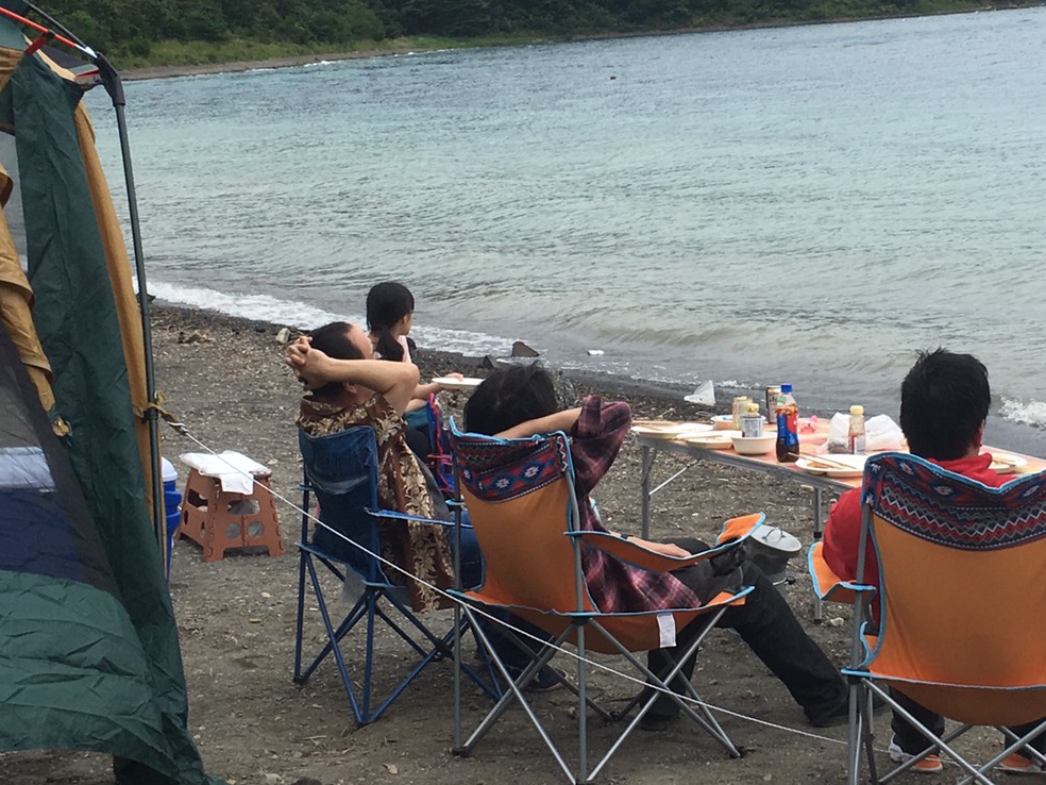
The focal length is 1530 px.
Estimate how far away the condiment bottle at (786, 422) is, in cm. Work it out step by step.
Endpoints: (788, 382), (787, 462)
Physical size ≈ 25.8 cm
Size in pixels = √((788 - 787)² + (462 - 382)²) = 80 px
Depth = focal length × physical size / size in pixels = 1530 × 25.8 / 80 = 493.4 cm
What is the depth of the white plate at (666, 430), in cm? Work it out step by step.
Endpoints: (631, 426), (710, 430)
Physical size ≈ 27.7 cm
Size in pixels = √((710 - 631)² + (430 - 426)²) = 79 px
Depth = focal length × physical size / size in pixels = 1530 × 27.7 / 79 = 536.5 cm
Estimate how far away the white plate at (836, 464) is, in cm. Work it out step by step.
Endpoints: (795, 466), (863, 466)
Physical size ≈ 20.9 cm
Size in pixels = 863 - 795 = 68 px
Depth = focal length × physical size / size in pixels = 1530 × 20.9 / 68 = 470.2 cm
